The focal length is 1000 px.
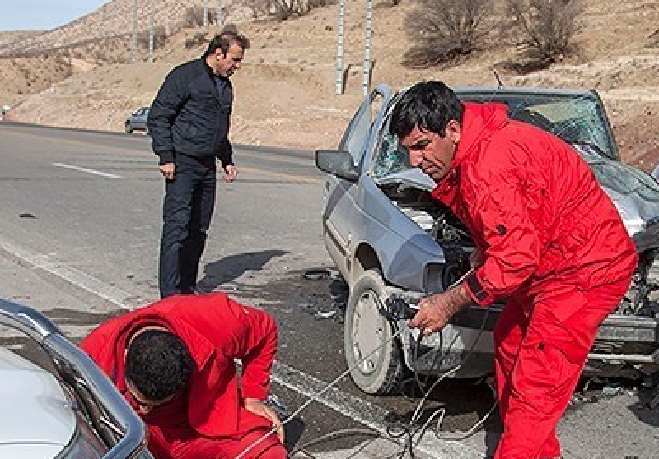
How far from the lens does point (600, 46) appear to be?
37.0 metres

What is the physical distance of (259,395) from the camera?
408cm

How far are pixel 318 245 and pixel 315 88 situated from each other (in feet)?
129

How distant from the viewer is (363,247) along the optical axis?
6.17 m

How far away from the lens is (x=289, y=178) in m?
19.7

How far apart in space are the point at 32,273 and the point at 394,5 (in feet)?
176

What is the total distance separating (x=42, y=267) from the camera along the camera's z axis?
931 cm

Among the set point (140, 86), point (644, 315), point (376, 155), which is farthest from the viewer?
point (140, 86)

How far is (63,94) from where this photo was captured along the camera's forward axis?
64207 mm

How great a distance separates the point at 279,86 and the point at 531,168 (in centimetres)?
4649

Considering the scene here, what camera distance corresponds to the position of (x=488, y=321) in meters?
5.03

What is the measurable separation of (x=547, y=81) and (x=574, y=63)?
1869 mm

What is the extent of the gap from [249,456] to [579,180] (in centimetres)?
171

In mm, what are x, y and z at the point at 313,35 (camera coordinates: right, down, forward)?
(-876, -11649, 61410)

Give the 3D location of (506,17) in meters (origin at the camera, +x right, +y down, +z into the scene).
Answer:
(8.02, -9.58, 45.43)

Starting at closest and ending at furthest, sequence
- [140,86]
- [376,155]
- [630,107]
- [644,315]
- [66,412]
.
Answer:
[66,412], [644,315], [376,155], [630,107], [140,86]

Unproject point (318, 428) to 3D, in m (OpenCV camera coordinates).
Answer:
(-0.06, 1.04, 5.17)

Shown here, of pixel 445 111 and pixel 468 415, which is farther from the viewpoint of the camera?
pixel 468 415

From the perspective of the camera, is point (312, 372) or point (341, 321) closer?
point (312, 372)

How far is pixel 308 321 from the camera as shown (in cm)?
762

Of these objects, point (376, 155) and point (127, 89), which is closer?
point (376, 155)

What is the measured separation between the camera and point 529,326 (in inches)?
158

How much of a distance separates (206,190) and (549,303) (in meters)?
4.29
